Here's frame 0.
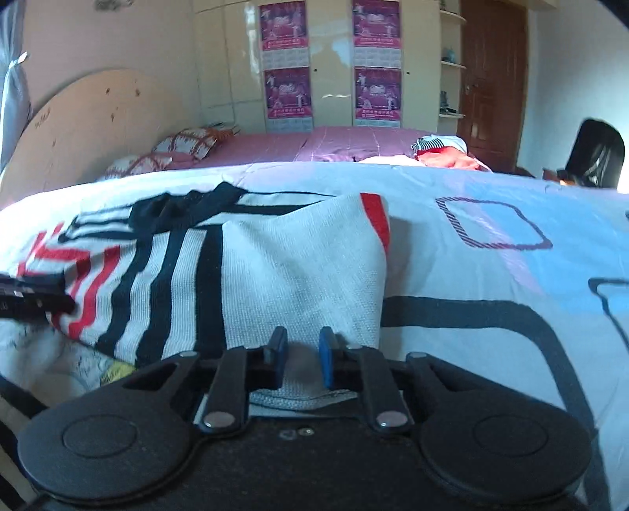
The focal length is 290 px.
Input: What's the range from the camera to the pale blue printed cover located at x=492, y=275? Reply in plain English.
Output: 21.5 cm from the camera.
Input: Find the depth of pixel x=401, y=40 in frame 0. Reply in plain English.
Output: The depth is 180.3 cm.
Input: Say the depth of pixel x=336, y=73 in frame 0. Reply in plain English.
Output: It's roughly 206.9 cm from the lens.
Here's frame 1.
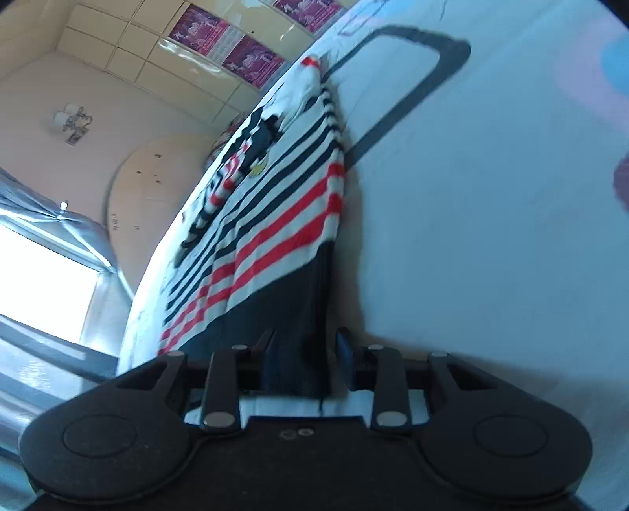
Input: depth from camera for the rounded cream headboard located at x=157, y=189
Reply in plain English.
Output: 176.2 cm or so.
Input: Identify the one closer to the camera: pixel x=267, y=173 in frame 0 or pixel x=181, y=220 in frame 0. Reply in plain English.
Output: Pretty sure it's pixel x=181, y=220 in frame 0.
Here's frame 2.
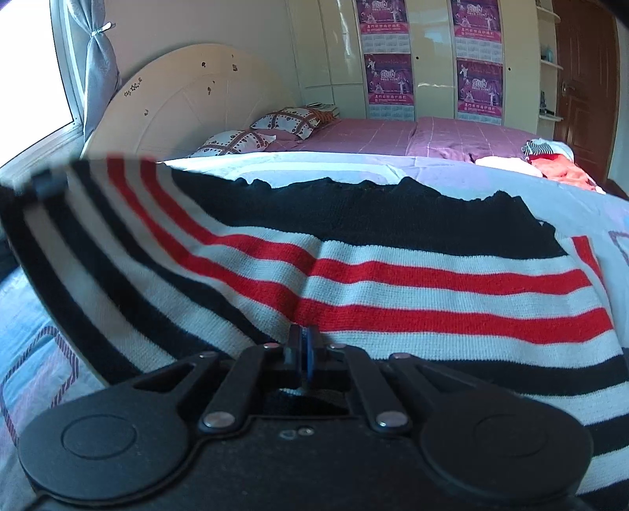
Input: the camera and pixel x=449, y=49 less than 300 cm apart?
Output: Yep
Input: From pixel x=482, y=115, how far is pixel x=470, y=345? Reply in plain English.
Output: My estimate is 259.3 cm.
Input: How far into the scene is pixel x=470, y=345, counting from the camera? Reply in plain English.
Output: Its depth is about 13.0 cm.
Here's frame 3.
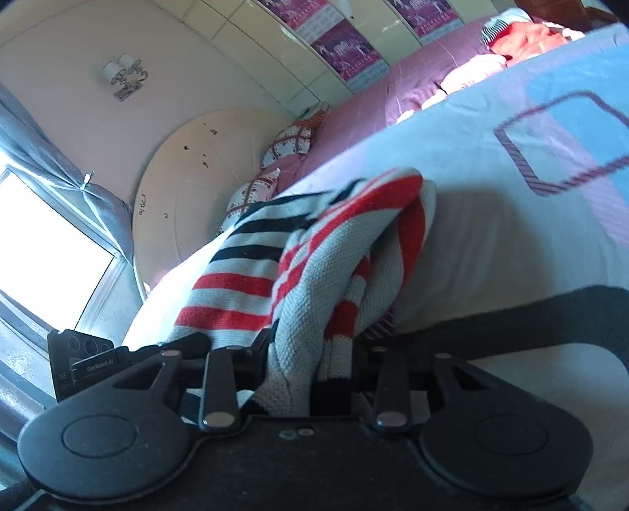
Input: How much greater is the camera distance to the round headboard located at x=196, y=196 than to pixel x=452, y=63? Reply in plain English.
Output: About 80.4 cm further away.
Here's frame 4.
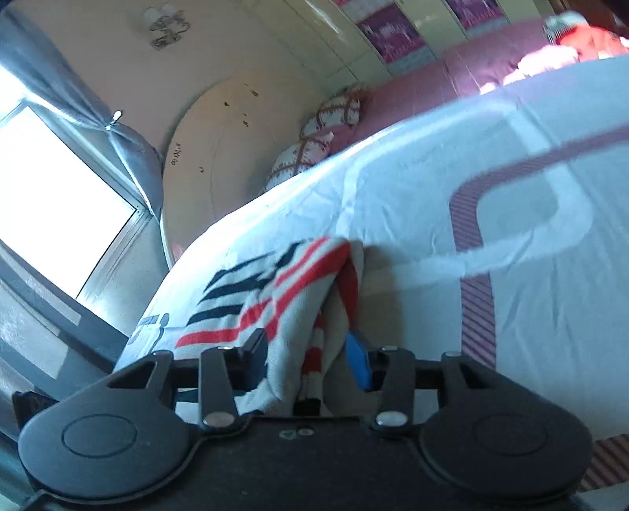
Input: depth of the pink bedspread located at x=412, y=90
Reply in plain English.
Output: About 119.8 cm.
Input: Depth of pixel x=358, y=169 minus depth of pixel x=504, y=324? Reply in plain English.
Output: by 22.0 cm
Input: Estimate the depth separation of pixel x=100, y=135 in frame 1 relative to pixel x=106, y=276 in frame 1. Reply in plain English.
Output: Pixel x=100, y=135 in frame 1 sits 28.3 cm further back.
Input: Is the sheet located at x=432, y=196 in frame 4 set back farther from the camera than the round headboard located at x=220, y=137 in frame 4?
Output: Nope
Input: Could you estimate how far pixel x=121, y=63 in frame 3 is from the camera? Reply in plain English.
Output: 143.6 cm.
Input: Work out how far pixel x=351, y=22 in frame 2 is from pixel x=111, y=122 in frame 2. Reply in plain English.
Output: roughly 201.5 cm
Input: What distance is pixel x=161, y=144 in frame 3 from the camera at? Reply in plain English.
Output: About 163.9 cm from the camera.
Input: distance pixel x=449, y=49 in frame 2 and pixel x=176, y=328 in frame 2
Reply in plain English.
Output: Best guess: 259.6 cm.
